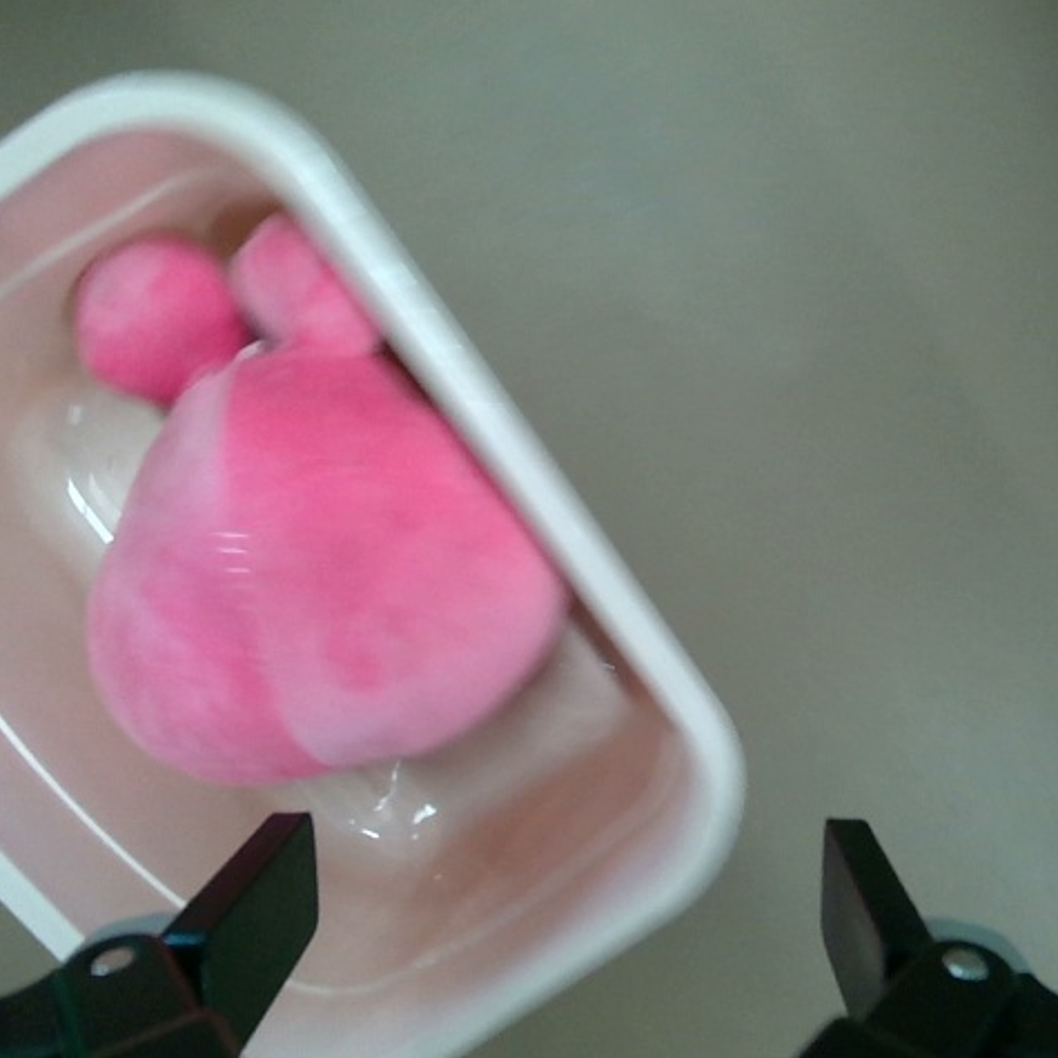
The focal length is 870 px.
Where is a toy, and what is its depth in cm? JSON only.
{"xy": [321, 595], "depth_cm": 28.6}
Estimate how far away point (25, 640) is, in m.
0.35
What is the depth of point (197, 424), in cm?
28.9
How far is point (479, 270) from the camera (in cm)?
40.7
